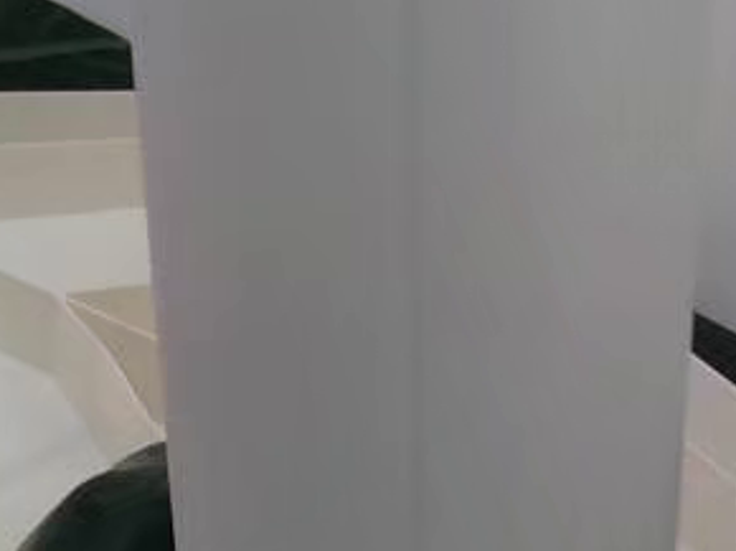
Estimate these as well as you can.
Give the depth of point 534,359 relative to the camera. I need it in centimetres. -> 6.3
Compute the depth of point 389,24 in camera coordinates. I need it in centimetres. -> 6.0
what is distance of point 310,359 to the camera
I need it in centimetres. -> 6.3
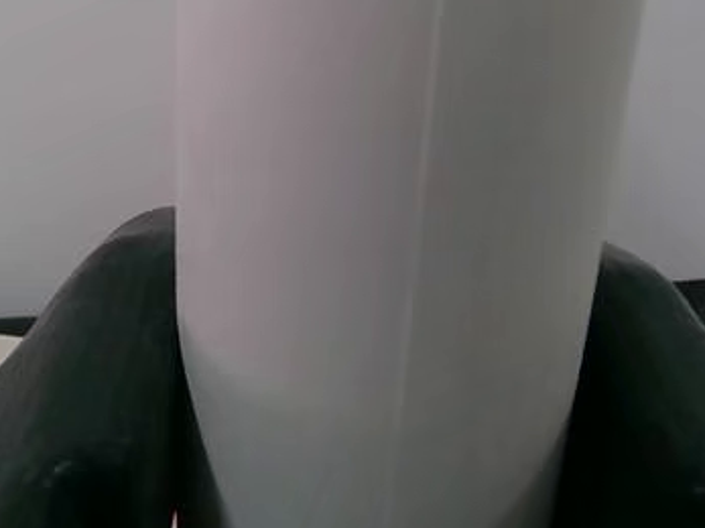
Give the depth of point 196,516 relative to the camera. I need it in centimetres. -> 6.9
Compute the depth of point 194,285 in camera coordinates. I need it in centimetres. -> 6.3
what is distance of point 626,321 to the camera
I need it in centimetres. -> 6.9
